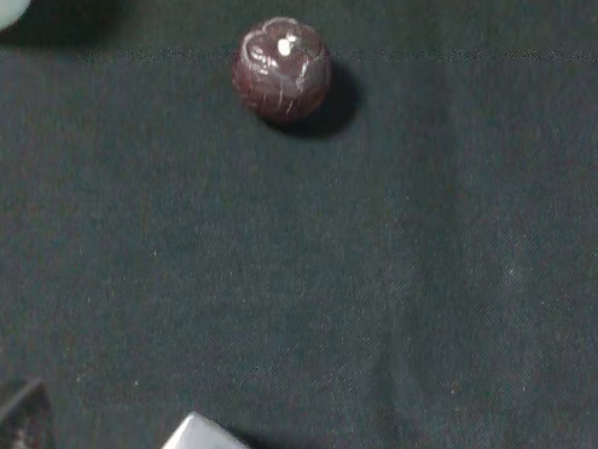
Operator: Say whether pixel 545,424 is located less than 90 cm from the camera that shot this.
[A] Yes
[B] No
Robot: A
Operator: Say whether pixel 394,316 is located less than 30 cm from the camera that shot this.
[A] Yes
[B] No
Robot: B
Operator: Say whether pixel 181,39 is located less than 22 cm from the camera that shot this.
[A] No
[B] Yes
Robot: A
